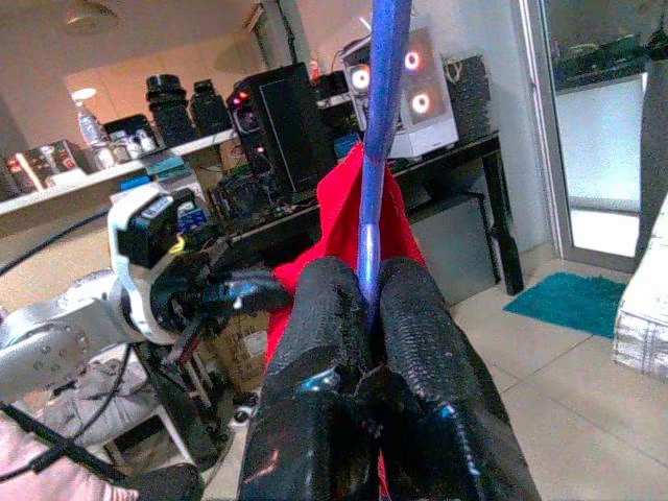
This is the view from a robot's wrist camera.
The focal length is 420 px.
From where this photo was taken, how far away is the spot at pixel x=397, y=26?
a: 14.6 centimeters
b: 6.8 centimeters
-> b: 6.8 centimeters
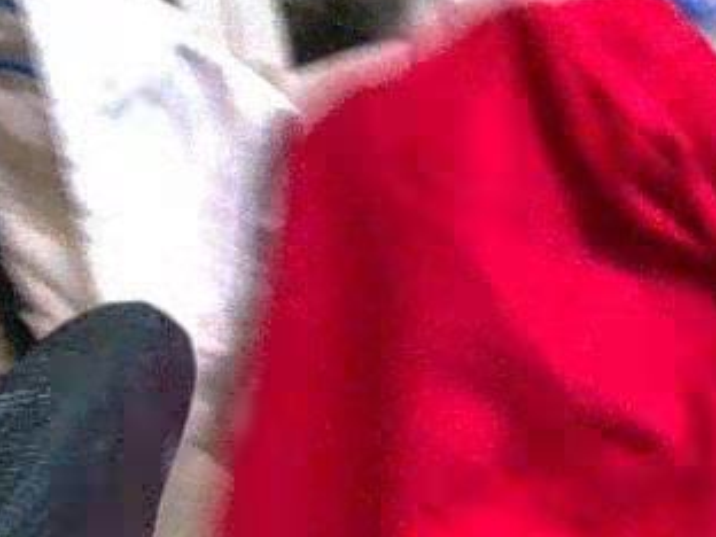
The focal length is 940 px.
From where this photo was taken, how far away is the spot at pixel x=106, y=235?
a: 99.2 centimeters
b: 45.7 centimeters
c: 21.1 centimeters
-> b: 45.7 centimeters
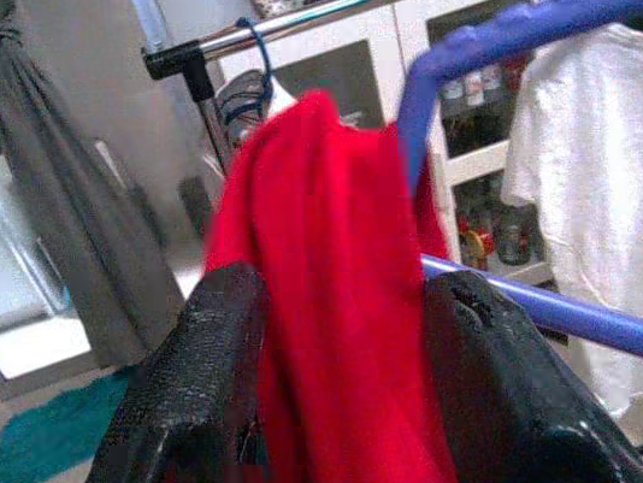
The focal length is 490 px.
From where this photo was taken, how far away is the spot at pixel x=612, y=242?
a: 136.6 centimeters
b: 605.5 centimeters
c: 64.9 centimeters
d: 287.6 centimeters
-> c: 64.9 centimeters
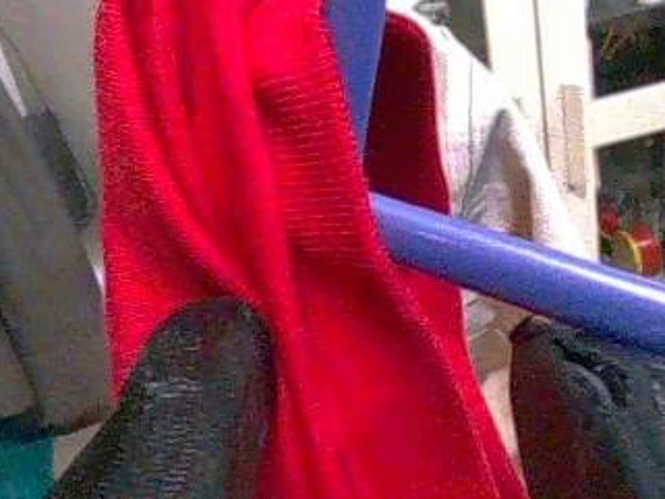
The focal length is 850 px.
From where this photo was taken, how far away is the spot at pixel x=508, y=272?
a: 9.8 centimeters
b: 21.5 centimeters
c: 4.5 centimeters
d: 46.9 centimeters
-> a: 9.8 centimeters
